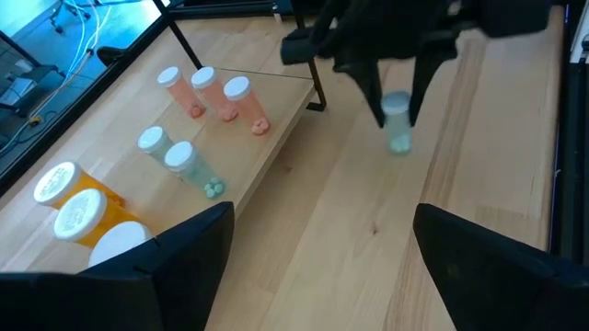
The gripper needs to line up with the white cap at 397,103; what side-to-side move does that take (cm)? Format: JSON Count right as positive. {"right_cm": 7.8}
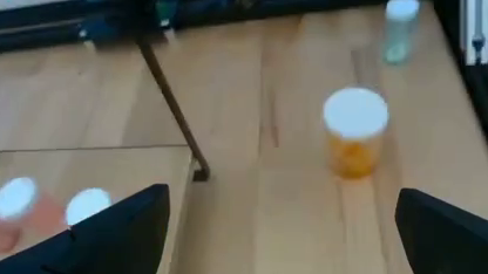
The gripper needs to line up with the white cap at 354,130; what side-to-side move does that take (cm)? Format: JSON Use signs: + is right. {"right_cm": 6.2}
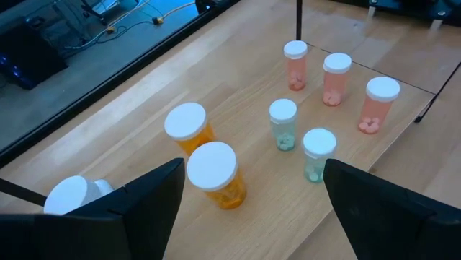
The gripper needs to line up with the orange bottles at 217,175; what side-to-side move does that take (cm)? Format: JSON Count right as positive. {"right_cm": -2.3}
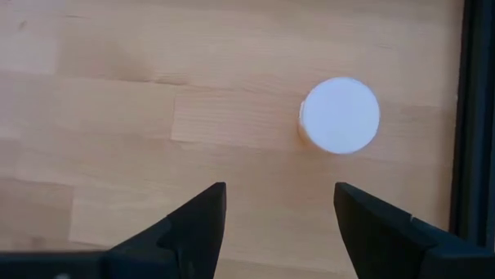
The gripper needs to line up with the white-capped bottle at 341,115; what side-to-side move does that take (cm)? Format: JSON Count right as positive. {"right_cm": 3.6}
